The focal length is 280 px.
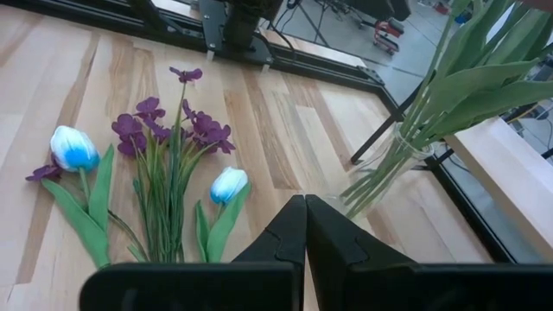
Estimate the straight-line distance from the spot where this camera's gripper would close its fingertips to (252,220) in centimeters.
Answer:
21.1

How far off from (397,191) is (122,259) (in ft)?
1.298

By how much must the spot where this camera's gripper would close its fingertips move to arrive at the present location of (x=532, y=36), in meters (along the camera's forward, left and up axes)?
(0.051, -0.136, 0.088)

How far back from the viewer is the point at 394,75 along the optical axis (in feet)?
11.303

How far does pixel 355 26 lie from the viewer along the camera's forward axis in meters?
4.135

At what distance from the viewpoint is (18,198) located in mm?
232

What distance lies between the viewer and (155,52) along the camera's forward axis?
44.0cm

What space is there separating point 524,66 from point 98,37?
1.608 feet

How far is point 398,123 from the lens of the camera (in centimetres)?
28.3

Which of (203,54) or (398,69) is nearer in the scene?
(203,54)

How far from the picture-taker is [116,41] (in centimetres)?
42.0

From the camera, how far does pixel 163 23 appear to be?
1.459ft

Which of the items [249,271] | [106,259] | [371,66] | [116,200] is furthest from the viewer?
[371,66]

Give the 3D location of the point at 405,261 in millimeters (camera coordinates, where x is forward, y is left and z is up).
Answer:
(58, -27, -22)

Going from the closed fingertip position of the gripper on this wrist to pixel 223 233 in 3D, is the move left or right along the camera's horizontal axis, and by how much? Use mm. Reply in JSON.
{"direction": "left", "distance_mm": 60}

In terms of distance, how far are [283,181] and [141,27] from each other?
13.12 inches

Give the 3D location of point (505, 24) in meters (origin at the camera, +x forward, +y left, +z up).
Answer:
(0.169, -0.139, 0.081)

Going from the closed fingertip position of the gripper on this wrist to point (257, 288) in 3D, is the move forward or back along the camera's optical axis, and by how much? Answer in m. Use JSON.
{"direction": "back", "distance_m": 0.073}

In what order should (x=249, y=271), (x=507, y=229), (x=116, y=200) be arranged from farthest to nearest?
1. (x=507, y=229)
2. (x=116, y=200)
3. (x=249, y=271)

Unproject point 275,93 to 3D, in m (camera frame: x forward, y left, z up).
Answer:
(0.503, 0.003, 0.113)

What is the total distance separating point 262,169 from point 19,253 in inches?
9.55

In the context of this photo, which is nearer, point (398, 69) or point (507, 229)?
point (507, 229)

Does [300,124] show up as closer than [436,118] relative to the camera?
No

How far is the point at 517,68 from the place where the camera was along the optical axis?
15.8 centimetres

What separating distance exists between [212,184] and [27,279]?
0.161m

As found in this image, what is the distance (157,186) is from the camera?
10.69 inches

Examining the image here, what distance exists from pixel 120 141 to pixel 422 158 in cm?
32.1
